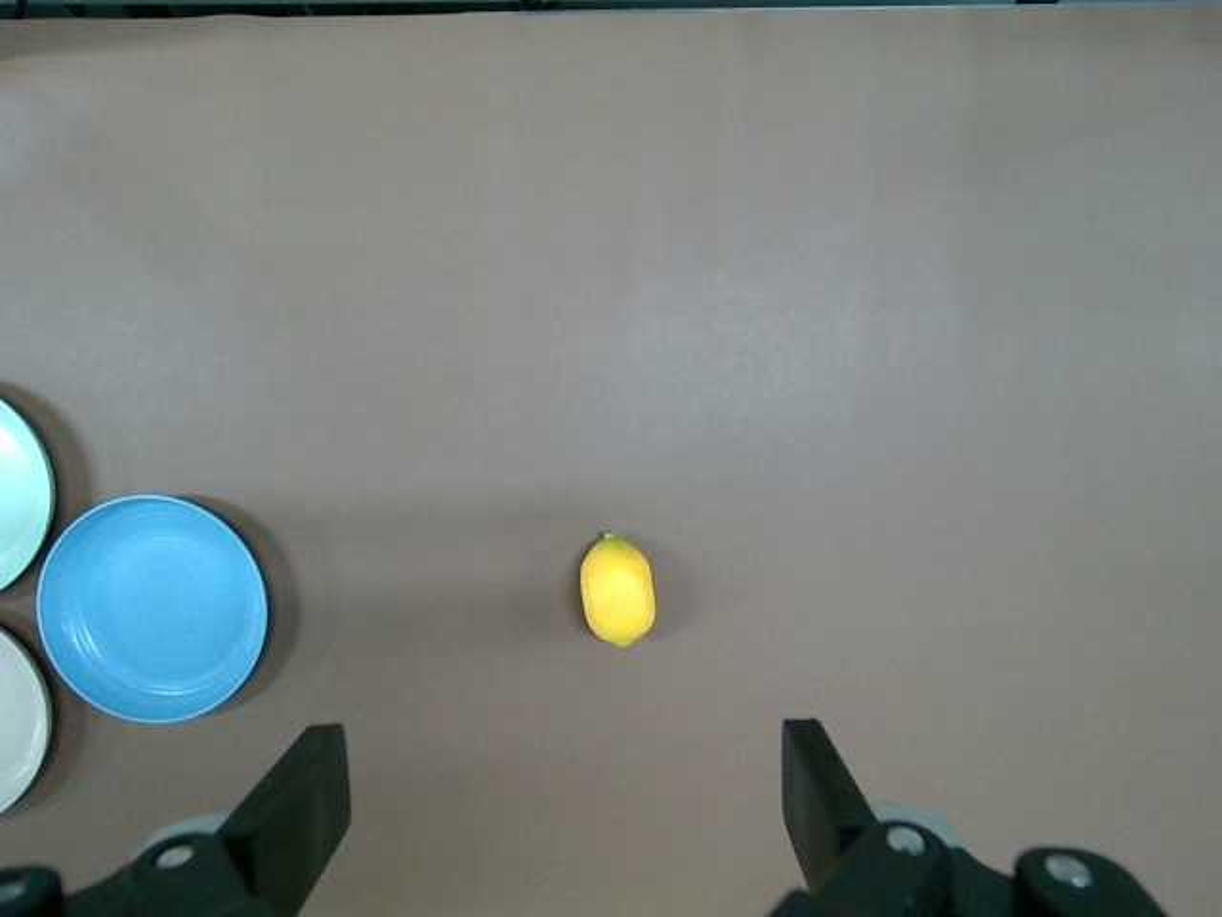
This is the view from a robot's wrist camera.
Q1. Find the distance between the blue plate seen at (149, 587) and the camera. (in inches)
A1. roughly 25.1 in

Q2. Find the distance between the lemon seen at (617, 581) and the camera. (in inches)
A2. roughly 22.9 in

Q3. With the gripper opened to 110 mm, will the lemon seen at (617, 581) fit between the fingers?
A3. yep

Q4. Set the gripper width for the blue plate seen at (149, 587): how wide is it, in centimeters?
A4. roughly 19.1 cm

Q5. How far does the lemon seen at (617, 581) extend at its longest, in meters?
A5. roughly 0.085 m

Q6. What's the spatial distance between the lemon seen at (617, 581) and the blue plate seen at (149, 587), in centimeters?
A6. roughly 41.1 cm

